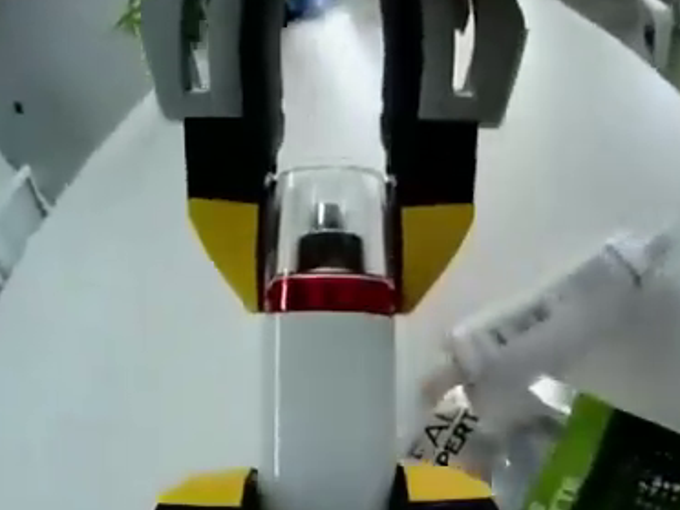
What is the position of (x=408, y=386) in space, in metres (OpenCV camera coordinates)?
(0.031, 0.058, 0.165)

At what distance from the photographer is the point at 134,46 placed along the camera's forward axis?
1.831 metres

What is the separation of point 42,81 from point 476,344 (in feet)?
9.509

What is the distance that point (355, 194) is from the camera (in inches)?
4.66

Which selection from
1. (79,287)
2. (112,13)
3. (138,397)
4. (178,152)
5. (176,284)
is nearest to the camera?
(138,397)

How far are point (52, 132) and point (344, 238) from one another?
9.819 feet

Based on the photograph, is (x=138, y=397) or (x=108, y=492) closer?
(x=108, y=492)

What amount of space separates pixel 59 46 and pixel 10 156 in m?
1.073

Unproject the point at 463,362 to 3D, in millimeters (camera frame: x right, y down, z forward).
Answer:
(46, 38, 134)

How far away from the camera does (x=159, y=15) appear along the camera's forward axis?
71mm

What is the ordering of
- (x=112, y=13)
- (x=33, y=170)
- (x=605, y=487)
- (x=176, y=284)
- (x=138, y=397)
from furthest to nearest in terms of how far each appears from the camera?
(x=33, y=170)
(x=112, y=13)
(x=176, y=284)
(x=138, y=397)
(x=605, y=487)

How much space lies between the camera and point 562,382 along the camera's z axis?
0.447 ft

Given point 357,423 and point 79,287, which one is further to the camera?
point 79,287

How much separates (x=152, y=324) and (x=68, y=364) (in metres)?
0.133

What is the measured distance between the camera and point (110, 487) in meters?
0.189

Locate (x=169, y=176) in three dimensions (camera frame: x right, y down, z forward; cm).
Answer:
(-22.3, -10.9, 47.2)

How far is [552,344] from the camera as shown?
0.126 metres

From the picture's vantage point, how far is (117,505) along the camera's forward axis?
0.178m

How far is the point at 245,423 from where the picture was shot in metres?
0.186

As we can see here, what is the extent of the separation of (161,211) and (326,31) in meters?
0.464

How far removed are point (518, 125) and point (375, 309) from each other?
0.217 m

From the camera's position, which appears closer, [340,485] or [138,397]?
[340,485]

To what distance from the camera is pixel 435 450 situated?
0.453ft
